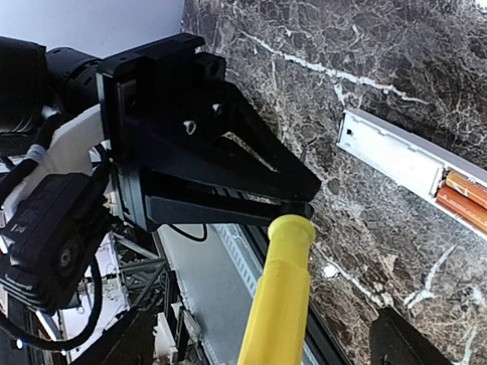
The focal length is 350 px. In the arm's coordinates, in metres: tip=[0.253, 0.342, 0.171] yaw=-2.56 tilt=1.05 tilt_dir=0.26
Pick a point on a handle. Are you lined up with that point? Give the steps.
Handle: pixel (277, 313)
Going straight down, the gripper lands at: (263, 327)
Offset right in the image ~ 0.000 m
Offset up in the image ~ 0.004 m
Image right, in the arm's axes = (cos(yaw), sin(yaw)) = (cos(-2.56), sin(-2.56)) = (-0.836, -0.549)
Image up, in the arm's axes = (-sin(yaw), cos(yaw)) = (0.549, -0.836)
Move = offset right * image right + offset up * image up = 0.000 * (-0.836, -0.549) + 0.004 * (0.549, -0.836) = (0.002, -0.003) m
New position = tip + move = (0.253, 0.342) + (0.002, -0.003) = (0.255, 0.339) m
Length of the move = sqrt(0.002**2 + (-0.003)**2) = 0.004 m
Lined up (within 0.02 m)? 0.004 < 0.02, so yes
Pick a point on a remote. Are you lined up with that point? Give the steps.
Remote: pixel (402, 159)
Going straight down, the gripper lands at: (263, 327)
Offset right in the image ~ -0.058 m (measured in the arm's xy plane; from this camera angle, the point appears right of the landing spot)
Offset up in the image ~ 0.027 m
Image right, in the arm's axes = (cos(yaw), sin(yaw)) = (cos(-2.56), sin(-2.56)) = (-0.836, -0.549)
Image up, in the arm's axes = (-sin(yaw), cos(yaw)) = (0.549, -0.836)
Move = offset right * image right + offset up * image up = -0.058 * (-0.836, -0.549) + 0.027 * (0.549, -0.836) = (0.063, 0.009) m
New position = tip + move = (0.253, 0.342) + (0.063, 0.009) = (0.316, 0.351) m
Length of the move = sqrt(0.063**2 + 0.009**2) = 0.064 m
Lined up (within 0.02 m)? 0.064 >= 0.02, so no
